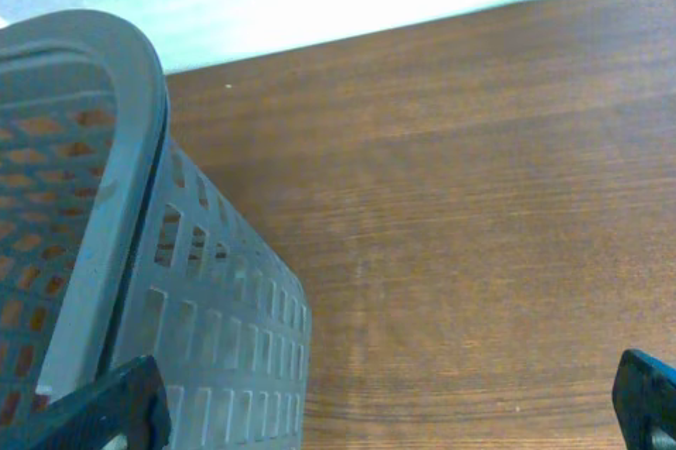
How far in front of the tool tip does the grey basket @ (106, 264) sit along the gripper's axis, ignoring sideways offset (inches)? 2.0 inches
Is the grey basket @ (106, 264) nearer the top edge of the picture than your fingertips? yes
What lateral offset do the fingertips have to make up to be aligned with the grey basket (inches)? left: 3.5 inches
